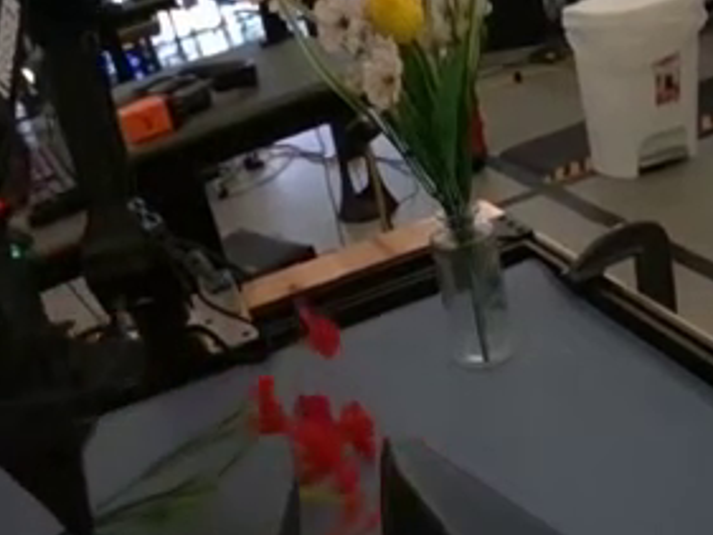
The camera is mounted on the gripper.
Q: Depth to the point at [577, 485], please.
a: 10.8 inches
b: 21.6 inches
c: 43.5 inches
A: b
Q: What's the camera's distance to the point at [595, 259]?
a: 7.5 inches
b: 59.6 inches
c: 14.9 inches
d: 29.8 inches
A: d
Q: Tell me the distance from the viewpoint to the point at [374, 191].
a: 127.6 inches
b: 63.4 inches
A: a
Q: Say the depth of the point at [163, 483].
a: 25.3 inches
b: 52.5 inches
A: a
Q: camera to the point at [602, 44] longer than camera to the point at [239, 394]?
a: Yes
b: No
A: a
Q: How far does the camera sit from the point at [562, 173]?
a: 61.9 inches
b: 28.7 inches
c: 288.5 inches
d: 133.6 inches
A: d
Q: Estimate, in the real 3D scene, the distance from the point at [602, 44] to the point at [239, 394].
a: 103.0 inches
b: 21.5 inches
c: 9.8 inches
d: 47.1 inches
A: a
